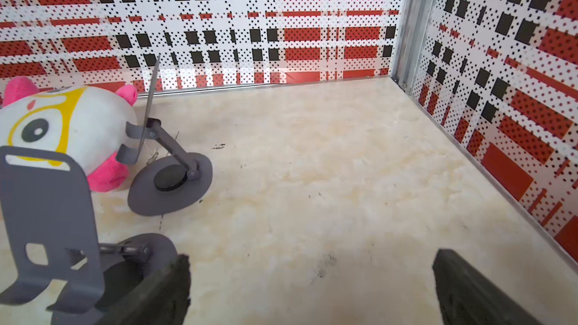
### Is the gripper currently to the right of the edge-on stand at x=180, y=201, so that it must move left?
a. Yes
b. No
a. Yes

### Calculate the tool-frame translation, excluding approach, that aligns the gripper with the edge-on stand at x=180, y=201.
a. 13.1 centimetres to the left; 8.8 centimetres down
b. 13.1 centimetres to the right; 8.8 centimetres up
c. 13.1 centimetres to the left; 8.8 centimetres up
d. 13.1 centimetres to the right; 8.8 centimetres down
a. 13.1 centimetres to the left; 8.8 centimetres down

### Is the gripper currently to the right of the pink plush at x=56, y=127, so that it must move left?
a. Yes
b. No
a. Yes

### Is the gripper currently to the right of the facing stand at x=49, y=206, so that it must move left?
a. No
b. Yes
b. Yes

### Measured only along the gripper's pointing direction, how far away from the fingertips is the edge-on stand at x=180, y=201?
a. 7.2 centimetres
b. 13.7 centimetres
b. 13.7 centimetres

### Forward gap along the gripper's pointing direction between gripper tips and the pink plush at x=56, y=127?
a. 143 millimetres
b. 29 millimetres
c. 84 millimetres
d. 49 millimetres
a. 143 millimetres

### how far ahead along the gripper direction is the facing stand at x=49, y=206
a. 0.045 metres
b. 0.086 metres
a. 0.045 metres

